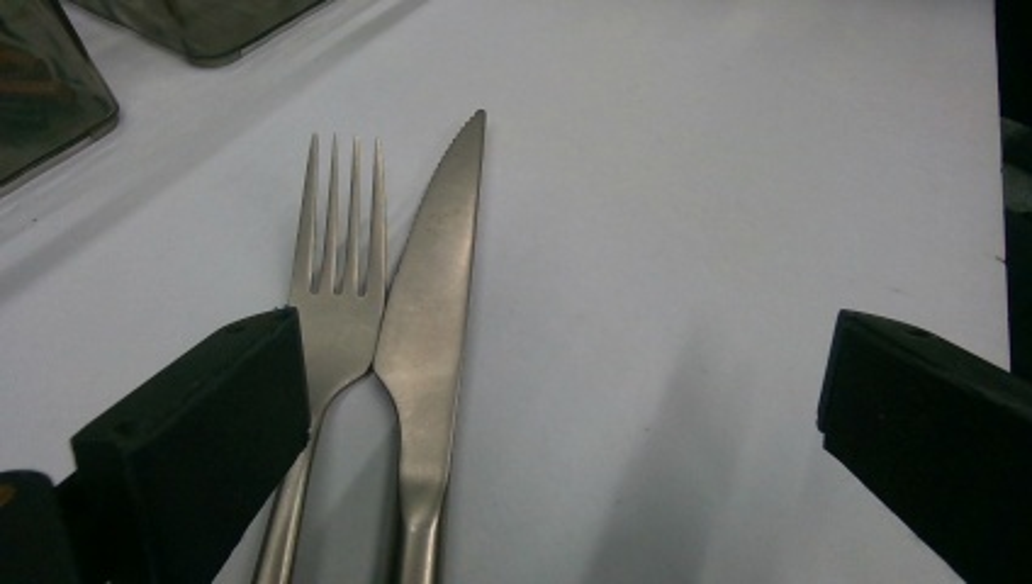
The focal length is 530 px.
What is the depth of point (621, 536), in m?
0.112
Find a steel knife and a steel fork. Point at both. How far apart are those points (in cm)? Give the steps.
Steel knife: at (434, 281), depth ≈ 14.0 cm
Steel fork: at (339, 332), depth ≈ 13.0 cm
Difference in the image plane ≈ 2.5 cm
Depth difference = 14.0 - 13.0 = 1.0 cm
Distance = √(difference in the image plane² + depth difference²) = √(2.5² + 1.0²) = 2.7 cm
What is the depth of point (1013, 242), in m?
0.181
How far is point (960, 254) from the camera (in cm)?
17.1
